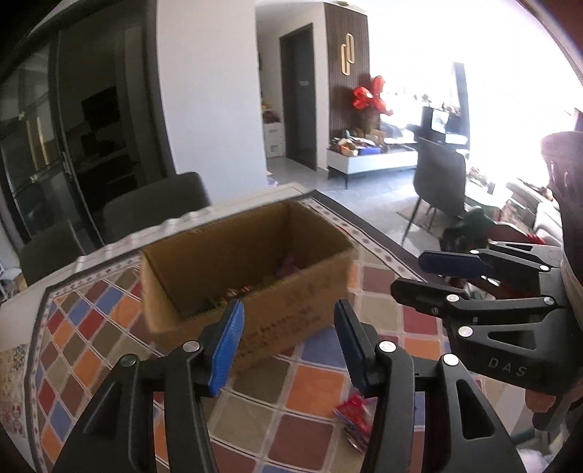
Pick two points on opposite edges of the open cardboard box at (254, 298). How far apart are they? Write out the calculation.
Real span ≈ 19.8 cm
Opposite edges: (227, 218), (274, 355)
Span in the image = sqrt((274 - 227)^2 + (355 - 218)^2) = 145 px
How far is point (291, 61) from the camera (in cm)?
252.8
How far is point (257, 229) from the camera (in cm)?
33.5
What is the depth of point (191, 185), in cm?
65.6
